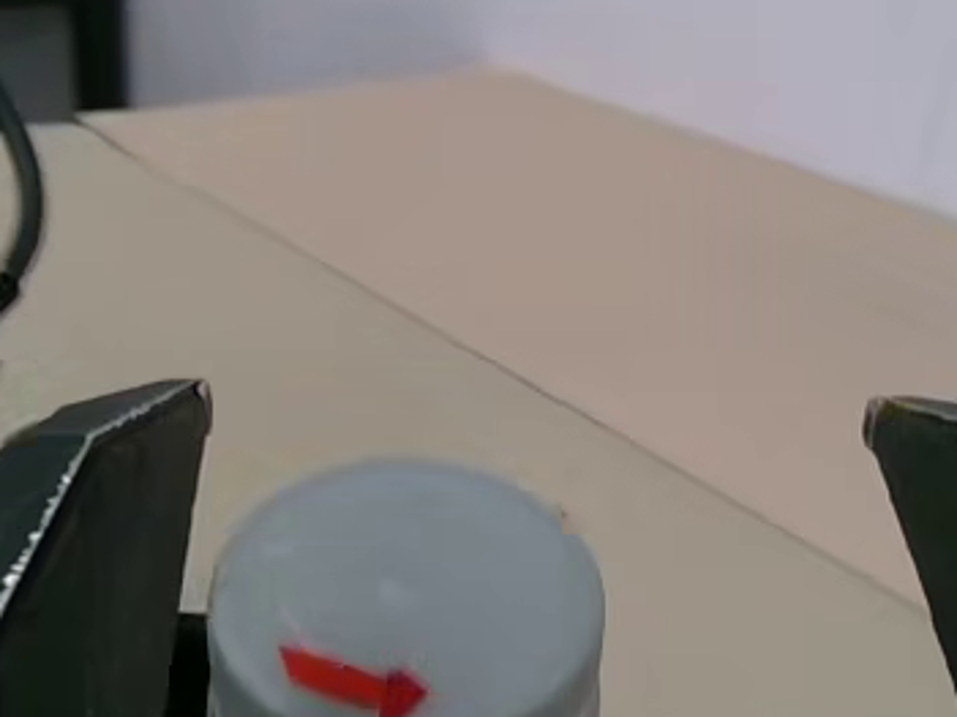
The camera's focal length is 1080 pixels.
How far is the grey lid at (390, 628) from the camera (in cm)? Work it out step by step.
Actual span ≈ 4.8 cm
Endpoints: (208, 628), (601, 628)
Span in the image = 601 - 208 = 393 px
Depth = focal length × actual span / span in the image = 1080 × 4.8 / 393 = 13.2 cm
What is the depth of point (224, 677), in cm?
12.8
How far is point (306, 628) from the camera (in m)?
0.130
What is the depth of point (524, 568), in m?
0.140
